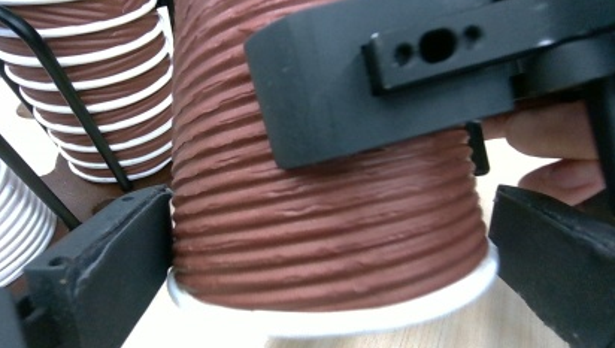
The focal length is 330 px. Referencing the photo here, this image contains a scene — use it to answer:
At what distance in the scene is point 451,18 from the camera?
4.1 centimetres

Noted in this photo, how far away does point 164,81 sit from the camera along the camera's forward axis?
0.198 meters

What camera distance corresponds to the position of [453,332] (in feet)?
0.553

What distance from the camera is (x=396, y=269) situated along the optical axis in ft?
0.172

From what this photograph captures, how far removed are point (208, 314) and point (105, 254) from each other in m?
0.024

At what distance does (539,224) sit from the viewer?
79 millimetres

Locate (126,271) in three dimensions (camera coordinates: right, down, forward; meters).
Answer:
(-0.041, 0.022, 0.072)

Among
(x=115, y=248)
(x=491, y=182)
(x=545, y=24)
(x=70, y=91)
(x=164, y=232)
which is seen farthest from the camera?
(x=491, y=182)

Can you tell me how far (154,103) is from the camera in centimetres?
19.6

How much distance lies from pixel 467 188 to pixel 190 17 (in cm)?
7.0

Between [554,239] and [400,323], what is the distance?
47 millimetres

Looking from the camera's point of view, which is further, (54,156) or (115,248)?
(54,156)

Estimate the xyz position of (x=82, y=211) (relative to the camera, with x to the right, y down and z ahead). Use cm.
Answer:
(-14.2, 2.4, 20.2)

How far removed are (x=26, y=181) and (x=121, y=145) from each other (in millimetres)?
50

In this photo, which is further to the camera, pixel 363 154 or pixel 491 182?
pixel 491 182

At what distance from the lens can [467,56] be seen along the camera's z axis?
4.1 cm

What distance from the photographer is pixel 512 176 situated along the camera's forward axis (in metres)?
0.245

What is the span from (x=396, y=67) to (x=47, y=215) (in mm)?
221

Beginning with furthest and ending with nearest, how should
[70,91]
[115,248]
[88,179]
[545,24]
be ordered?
[88,179] > [70,91] > [115,248] > [545,24]

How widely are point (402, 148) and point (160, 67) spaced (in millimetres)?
183

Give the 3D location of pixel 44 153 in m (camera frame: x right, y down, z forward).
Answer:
(-0.210, -0.017, 0.254)

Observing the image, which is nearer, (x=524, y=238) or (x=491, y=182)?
(x=524, y=238)

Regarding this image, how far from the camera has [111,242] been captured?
0.224ft
